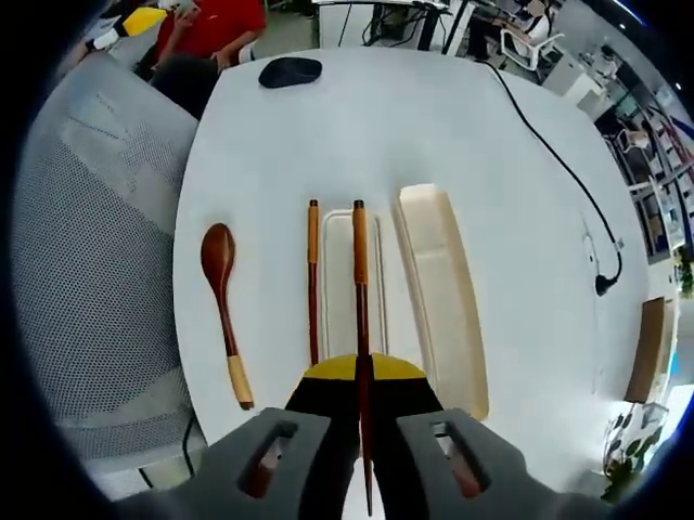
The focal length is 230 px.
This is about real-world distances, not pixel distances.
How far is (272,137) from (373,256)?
18.9 cm

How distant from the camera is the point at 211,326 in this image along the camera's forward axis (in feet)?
0.595

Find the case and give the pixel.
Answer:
(349, 284)

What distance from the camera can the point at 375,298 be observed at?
0.199 metres

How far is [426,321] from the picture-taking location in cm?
19.3

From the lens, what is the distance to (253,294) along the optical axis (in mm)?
193

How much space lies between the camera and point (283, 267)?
0.662 feet

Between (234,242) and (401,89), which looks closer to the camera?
(234,242)

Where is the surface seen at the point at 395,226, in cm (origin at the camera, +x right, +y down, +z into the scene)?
(3.6, -2.6, 21.7)

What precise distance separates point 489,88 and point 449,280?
42.0 centimetres

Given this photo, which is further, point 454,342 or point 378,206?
point 378,206

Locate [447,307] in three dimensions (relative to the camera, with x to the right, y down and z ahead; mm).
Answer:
(82, 49, 195)

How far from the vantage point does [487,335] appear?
19.8cm

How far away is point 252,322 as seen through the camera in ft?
0.612

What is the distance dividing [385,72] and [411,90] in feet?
0.210

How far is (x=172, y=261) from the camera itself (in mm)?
193

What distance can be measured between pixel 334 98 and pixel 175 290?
314 mm

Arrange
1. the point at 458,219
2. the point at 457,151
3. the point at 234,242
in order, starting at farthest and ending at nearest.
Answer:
the point at 457,151 → the point at 458,219 → the point at 234,242
